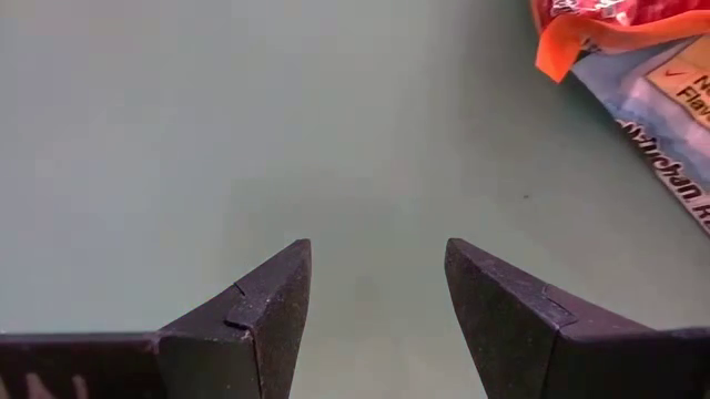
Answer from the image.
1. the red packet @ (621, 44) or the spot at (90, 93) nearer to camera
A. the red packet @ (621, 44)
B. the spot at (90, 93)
A
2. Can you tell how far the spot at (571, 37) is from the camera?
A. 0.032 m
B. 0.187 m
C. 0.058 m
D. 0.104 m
D
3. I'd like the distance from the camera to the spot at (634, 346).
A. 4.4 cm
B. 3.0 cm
A
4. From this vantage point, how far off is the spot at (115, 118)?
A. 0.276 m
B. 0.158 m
B
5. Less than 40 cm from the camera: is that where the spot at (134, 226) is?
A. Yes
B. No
A
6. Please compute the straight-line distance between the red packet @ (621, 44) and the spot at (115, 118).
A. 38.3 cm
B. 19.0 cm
B
